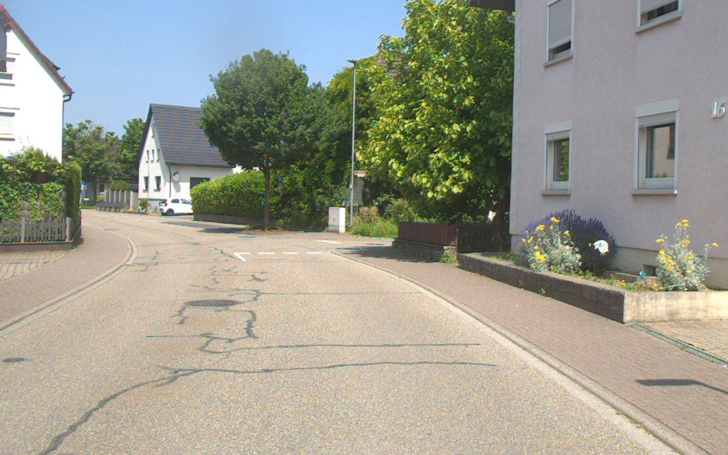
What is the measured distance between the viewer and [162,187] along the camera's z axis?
74.3m

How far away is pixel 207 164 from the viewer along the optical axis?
74350 millimetres

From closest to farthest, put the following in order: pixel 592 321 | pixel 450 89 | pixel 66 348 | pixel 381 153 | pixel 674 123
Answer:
pixel 66 348
pixel 592 321
pixel 674 123
pixel 450 89
pixel 381 153

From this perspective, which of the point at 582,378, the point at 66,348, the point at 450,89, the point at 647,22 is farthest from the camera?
the point at 450,89

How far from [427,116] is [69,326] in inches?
485

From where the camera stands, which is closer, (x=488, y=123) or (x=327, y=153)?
(x=488, y=123)

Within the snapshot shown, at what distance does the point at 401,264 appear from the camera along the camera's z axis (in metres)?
20.6

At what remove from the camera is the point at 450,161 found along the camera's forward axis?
19.7 m

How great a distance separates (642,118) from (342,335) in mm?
6939

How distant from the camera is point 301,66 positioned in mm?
39027

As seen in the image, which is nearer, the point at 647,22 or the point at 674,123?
the point at 674,123

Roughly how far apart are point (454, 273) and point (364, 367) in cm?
1020

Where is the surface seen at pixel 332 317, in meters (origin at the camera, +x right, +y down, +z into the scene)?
(-0.44, 1.18, 11.23)

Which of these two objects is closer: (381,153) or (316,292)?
(316,292)

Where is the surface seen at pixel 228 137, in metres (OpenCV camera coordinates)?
(-6.23, -3.97, 37.37)

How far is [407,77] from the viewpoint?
2457 centimetres

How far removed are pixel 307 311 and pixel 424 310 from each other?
1.71 metres

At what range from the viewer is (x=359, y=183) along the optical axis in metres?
43.3

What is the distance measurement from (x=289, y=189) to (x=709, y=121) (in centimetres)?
3451

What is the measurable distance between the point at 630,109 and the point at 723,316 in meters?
4.77

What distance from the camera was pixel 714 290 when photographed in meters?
11.1

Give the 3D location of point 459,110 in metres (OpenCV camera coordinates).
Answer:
(2.42, -2.83, 20.44)

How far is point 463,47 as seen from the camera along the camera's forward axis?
2118 centimetres
